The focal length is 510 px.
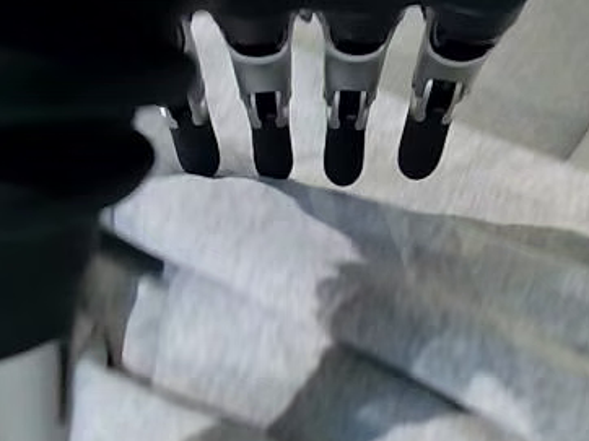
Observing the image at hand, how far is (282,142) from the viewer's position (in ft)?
0.531

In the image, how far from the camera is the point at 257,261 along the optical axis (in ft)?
0.488

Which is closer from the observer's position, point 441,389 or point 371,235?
point 441,389

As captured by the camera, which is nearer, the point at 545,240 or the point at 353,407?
the point at 353,407

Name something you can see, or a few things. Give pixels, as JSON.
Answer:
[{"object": "cloth", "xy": [537, 345]}]

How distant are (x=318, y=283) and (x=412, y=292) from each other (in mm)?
27

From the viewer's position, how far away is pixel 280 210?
161 mm

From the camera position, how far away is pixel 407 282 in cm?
14.6

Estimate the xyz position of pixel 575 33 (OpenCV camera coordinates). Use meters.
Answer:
(0.206, -0.136, 0.392)

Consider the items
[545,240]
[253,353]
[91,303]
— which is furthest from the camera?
[545,240]

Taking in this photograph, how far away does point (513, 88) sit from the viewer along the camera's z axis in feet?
1.291

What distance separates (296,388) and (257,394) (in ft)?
0.034

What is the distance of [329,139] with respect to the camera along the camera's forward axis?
0.555 ft

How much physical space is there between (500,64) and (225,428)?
1.174 ft

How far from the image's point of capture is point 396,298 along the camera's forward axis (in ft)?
0.465

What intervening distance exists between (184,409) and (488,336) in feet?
0.267

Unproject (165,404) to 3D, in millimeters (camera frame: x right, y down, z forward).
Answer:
(-31, 45, 122)

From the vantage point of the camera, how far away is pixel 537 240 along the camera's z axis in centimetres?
20.7
